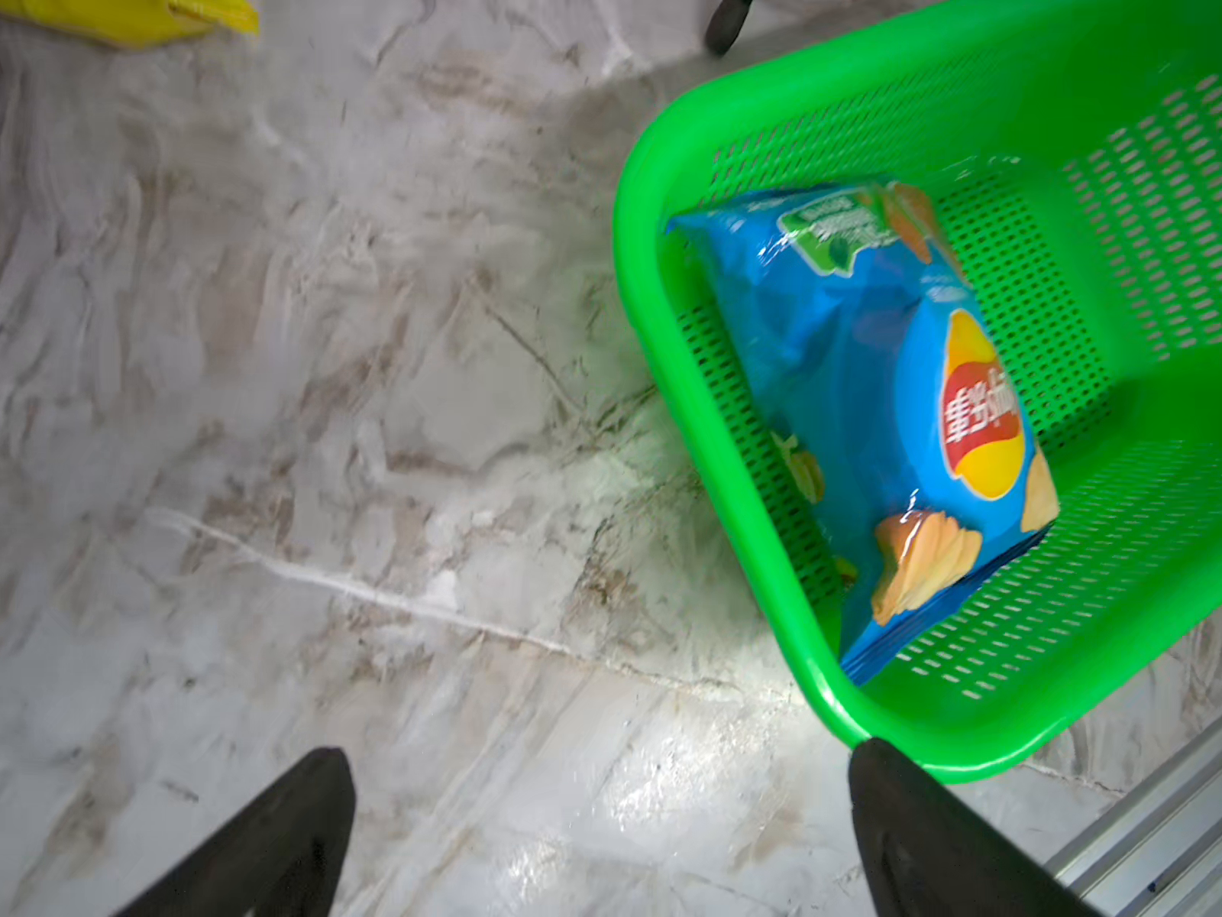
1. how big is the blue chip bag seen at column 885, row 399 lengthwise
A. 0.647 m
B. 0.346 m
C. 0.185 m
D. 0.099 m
C.
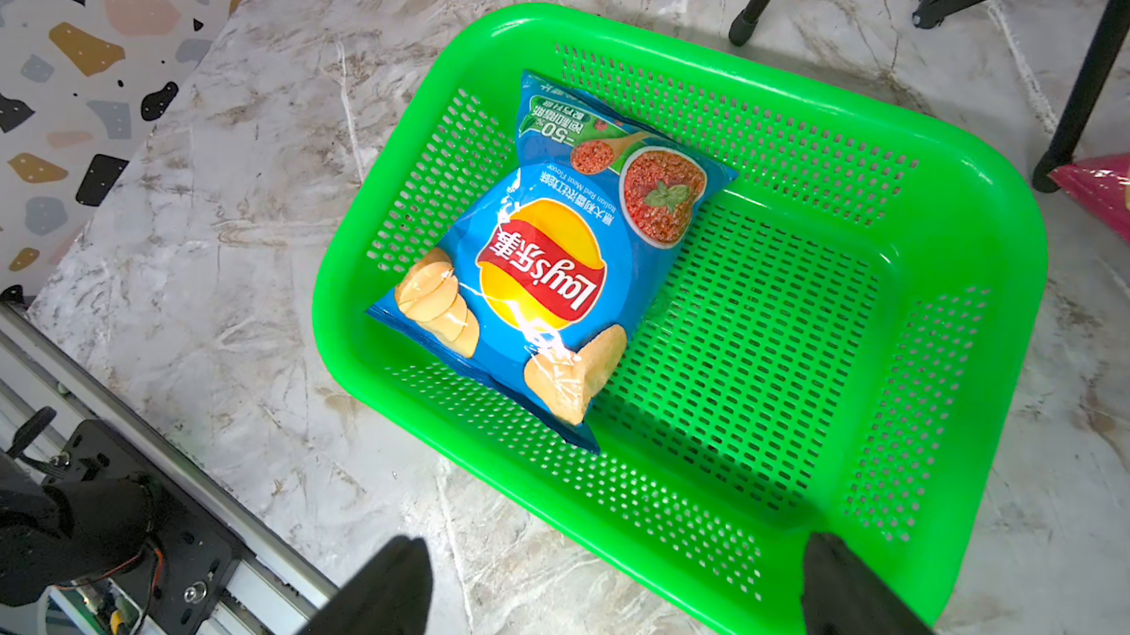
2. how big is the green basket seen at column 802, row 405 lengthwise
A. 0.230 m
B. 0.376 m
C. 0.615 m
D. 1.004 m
B.
